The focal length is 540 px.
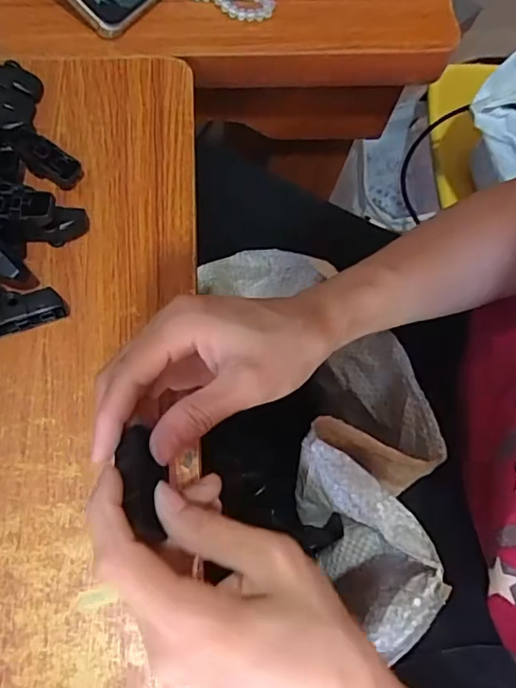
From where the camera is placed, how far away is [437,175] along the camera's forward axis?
0.767 metres

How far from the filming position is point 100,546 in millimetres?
190

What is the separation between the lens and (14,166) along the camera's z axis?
0.323m

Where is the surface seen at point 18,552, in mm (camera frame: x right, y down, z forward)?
(-125, 108, 265)

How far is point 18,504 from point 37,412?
5.0cm

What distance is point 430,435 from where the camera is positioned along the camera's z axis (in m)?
0.351

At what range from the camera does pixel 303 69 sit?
0.420 metres

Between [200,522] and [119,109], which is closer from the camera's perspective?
[200,522]

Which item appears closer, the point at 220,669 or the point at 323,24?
the point at 220,669

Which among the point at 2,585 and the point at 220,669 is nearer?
the point at 220,669

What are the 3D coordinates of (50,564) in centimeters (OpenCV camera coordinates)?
(-10.8, 11.3, 26.7)

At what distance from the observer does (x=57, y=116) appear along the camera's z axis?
36.0cm

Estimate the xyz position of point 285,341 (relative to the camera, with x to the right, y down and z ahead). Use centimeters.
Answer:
(1.0, -0.1, 25.5)

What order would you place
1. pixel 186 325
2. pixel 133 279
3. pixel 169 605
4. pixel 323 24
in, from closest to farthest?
1. pixel 169 605
2. pixel 186 325
3. pixel 133 279
4. pixel 323 24

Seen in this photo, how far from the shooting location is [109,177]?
1.152 ft

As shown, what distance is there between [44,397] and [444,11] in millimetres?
408

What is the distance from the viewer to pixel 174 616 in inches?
7.20

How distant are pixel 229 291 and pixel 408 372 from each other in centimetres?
16.2

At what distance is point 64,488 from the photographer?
0.280 m

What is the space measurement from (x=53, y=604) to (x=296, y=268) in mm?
294

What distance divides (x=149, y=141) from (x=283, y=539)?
27.3 cm

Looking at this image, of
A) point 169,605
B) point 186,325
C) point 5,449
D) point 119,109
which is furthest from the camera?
point 119,109

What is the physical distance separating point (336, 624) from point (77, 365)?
18.8cm
